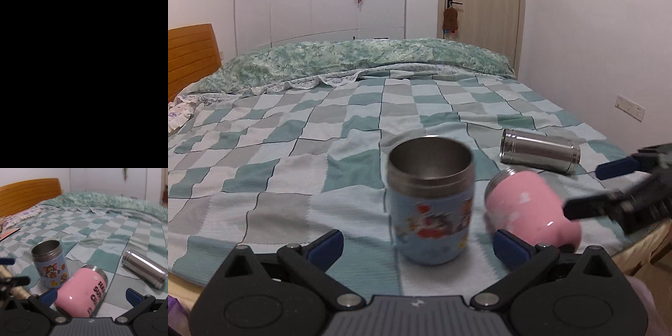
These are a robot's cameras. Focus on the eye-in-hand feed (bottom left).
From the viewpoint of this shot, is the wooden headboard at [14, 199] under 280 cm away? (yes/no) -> yes
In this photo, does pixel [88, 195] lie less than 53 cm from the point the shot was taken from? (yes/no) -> no
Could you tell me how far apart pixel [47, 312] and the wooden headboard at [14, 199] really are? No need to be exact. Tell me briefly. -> Straight-line distance, pixel [47, 312] to the wooden headboard at [14, 199]: 176 cm.
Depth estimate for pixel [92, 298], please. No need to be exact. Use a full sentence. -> The distance between the camera and pixel [92, 298] comes out to 18 cm.
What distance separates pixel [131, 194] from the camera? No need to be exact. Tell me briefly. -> Pixel [131, 194] sits 172 cm from the camera.
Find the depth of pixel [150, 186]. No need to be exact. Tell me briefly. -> Pixel [150, 186] is at a depth of 142 cm.
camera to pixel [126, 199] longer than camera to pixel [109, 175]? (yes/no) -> no
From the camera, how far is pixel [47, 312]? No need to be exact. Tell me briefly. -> Pixel [47, 312] is at a depth of 6 cm.
